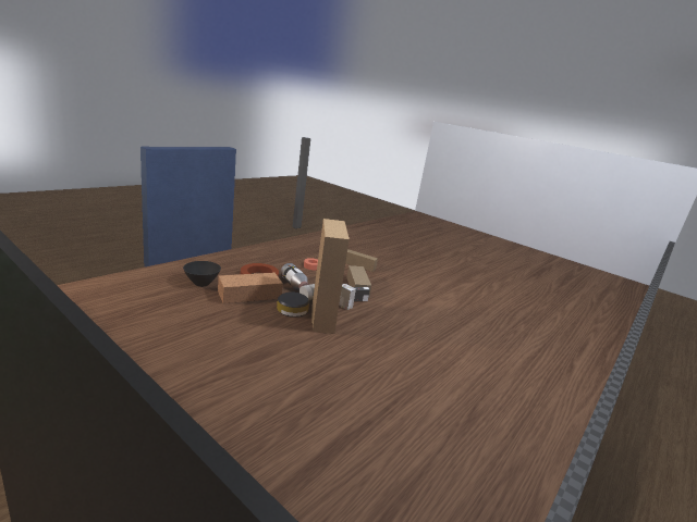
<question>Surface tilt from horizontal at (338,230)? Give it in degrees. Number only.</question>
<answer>0</answer>
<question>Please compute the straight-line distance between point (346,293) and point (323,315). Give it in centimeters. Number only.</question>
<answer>16</answer>
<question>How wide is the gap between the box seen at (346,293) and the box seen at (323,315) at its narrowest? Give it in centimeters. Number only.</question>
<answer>2</answer>
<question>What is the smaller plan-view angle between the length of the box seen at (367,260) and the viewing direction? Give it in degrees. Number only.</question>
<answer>67</answer>
